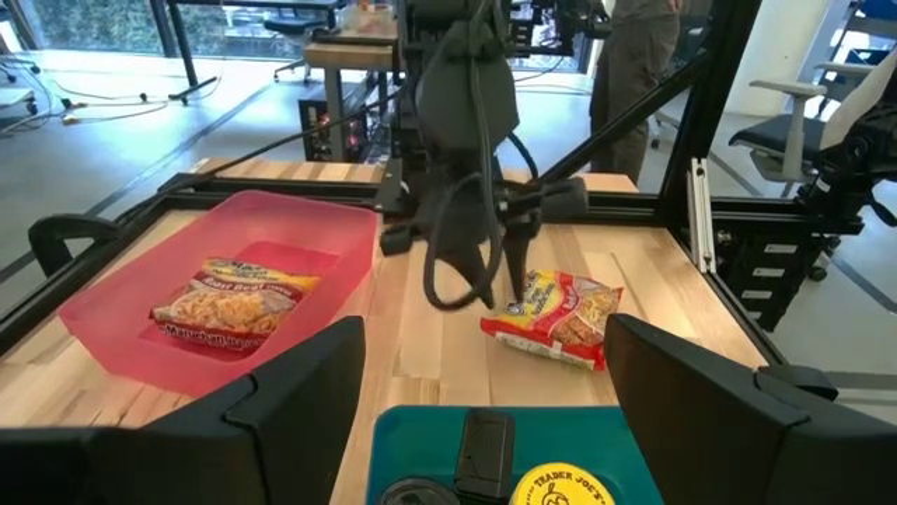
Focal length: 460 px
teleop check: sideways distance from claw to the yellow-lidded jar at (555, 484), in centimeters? right by 3.9 centimeters
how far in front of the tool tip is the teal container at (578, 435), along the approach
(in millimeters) around 157 millimeters
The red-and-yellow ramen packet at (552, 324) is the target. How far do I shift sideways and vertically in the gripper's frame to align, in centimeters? right by 8.2 centimeters; down by 14.5 centimeters
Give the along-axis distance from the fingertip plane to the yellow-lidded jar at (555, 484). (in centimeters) around 6.9 centimeters
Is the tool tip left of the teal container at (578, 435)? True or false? true
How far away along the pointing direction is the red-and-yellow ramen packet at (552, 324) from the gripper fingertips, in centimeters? around 27.4 centimeters
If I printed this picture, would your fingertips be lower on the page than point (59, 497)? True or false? false
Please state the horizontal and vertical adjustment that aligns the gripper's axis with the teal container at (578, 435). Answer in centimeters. right by 7.7 centimeters; down by 16.9 centimeters
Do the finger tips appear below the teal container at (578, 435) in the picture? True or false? false
